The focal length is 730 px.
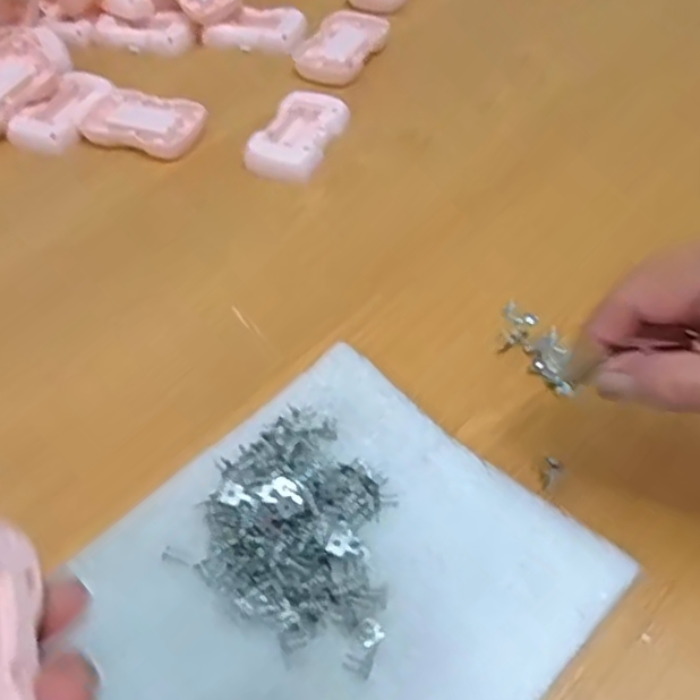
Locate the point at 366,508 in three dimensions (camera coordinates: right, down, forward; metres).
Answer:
(0.008, 0.073, 0.337)

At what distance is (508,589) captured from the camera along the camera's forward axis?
31.7 centimetres

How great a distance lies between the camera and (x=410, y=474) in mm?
353

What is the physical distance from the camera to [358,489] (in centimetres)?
34.2

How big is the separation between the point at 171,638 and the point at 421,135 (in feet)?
1.317

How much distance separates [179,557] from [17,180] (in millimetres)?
345

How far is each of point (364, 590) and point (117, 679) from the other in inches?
4.23

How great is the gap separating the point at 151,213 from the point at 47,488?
219mm

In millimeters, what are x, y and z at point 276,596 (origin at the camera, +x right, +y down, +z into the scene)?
(-31, 105, 312)

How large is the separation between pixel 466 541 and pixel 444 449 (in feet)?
0.160

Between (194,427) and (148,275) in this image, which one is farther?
(148,275)

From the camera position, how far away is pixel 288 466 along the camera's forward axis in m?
0.341

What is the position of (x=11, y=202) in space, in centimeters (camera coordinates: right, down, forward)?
(-24.3, -10.6, 52.5)

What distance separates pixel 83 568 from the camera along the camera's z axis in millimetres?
325

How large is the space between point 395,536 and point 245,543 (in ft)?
0.223

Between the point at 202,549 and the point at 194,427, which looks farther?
the point at 194,427

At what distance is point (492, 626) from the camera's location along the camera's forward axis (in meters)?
0.308

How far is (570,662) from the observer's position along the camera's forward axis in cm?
30.4

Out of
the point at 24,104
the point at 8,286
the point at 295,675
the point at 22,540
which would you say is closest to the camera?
the point at 22,540

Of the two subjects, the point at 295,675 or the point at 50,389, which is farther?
the point at 50,389

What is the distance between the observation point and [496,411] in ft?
1.279

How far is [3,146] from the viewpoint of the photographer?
0.559 meters

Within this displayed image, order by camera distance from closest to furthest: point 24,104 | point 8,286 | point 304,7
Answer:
point 8,286 → point 24,104 → point 304,7
